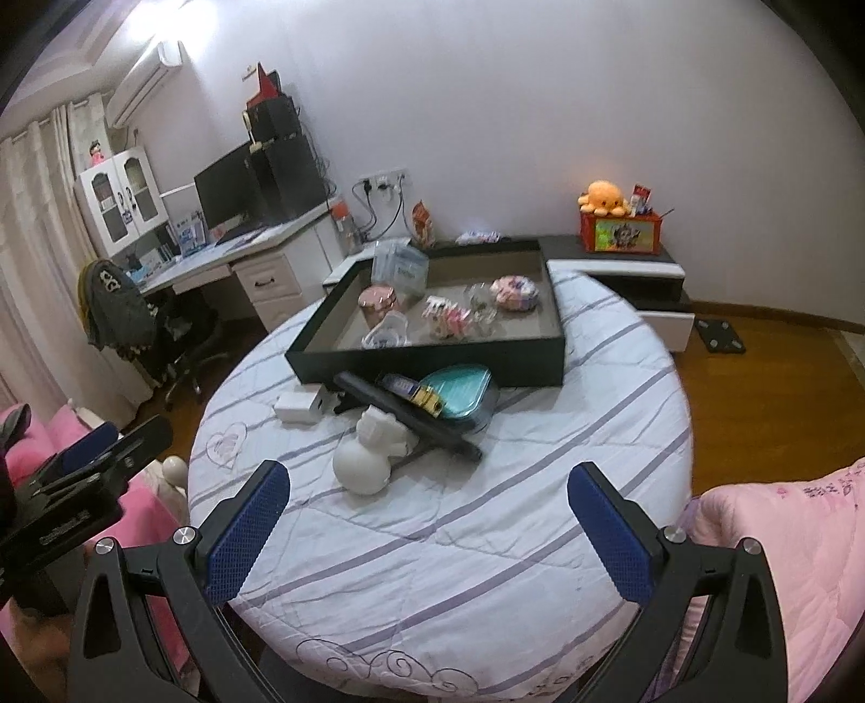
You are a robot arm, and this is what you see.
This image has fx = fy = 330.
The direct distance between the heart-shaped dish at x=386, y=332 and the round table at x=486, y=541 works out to 22.4 centimeters.
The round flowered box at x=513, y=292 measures 5.5 centimeters across.
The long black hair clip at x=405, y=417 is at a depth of 25.1 centimeters.
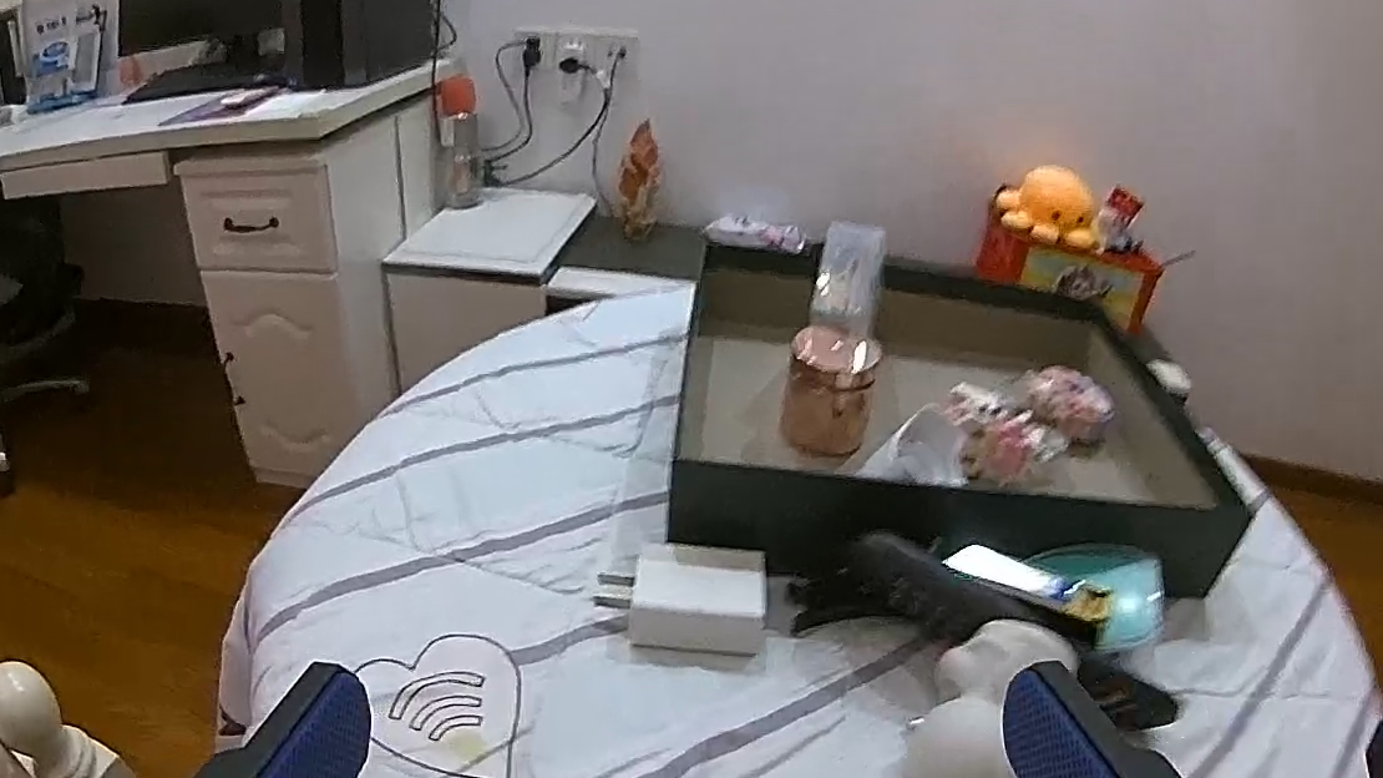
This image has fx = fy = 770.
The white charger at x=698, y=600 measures 5.1 centimeters across.
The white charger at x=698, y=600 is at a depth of 28.1 centimeters.
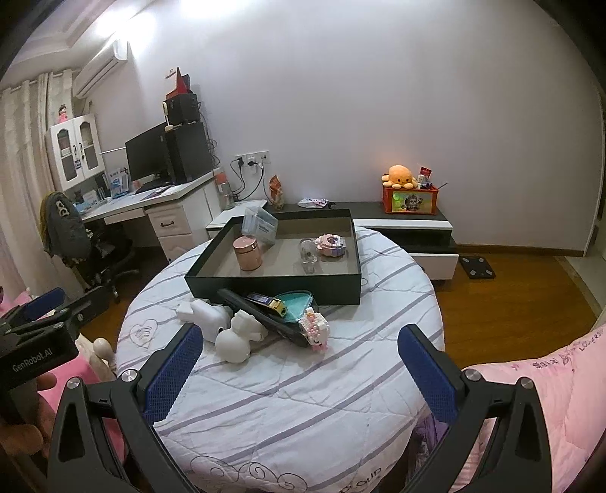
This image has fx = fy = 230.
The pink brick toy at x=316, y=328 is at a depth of 25.1 centimeters.
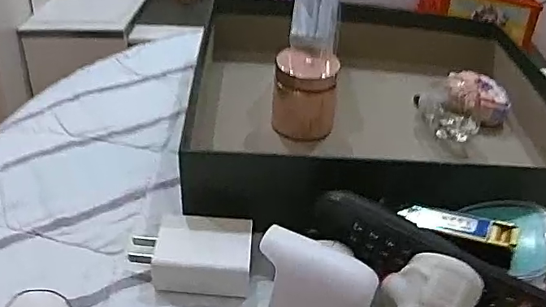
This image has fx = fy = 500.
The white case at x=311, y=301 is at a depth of 21.2 centimeters.
